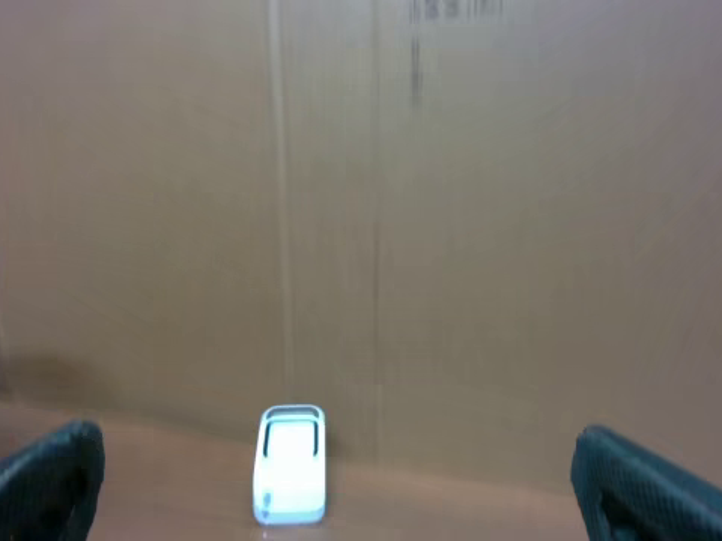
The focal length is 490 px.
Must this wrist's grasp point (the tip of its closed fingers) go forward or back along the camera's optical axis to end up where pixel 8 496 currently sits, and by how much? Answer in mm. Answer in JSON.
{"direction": "back", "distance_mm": 29}

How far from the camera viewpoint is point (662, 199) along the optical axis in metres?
0.558

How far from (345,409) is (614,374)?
367mm

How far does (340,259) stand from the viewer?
27.05 inches

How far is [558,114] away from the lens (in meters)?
0.571

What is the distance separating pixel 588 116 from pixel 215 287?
56.3 cm

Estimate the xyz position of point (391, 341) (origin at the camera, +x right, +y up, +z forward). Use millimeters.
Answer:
(42, -100, 690)

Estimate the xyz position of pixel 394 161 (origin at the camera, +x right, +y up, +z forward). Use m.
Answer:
(0.043, 0.142, 0.637)

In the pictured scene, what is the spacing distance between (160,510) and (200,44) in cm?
64.3

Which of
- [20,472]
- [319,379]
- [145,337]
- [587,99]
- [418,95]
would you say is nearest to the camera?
[20,472]

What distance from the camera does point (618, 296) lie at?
59.3cm

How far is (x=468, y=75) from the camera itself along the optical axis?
23.29 inches

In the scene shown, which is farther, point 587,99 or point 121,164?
point 121,164

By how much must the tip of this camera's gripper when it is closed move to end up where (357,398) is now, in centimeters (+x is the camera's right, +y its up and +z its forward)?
(-0.2, -15.6, 63.0)

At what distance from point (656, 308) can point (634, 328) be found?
0.033 m

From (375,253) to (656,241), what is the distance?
1.100ft

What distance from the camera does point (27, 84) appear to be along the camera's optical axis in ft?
2.609

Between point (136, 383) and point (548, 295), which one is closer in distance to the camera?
point (548, 295)

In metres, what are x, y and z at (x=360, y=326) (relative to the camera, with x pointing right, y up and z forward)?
(-0.002, -0.081, 0.700)

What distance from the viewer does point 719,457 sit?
0.597 m

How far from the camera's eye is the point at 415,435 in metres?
0.708

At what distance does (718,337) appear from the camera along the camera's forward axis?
0.571m

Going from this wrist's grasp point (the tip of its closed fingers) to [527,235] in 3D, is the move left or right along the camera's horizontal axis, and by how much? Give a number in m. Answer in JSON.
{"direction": "right", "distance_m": 0.208}

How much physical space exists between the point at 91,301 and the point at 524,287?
0.723 metres

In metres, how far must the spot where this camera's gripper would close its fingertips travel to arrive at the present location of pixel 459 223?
0.558

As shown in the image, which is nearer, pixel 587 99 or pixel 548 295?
pixel 587 99

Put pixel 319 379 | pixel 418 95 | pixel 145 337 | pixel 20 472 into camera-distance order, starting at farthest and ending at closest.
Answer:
pixel 145 337 → pixel 319 379 → pixel 418 95 → pixel 20 472
